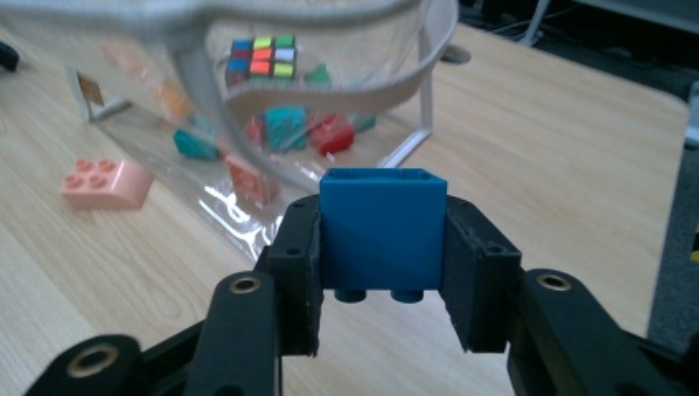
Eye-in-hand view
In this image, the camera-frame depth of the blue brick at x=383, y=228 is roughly 8.9cm.
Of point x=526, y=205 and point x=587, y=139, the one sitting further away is point x=587, y=139.
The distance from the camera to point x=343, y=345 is 20.7cm.
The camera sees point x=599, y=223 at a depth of 27.4cm.
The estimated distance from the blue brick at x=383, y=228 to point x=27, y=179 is 31.6cm.
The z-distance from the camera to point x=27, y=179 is 27.4cm.
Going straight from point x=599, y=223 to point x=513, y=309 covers 25.9cm.
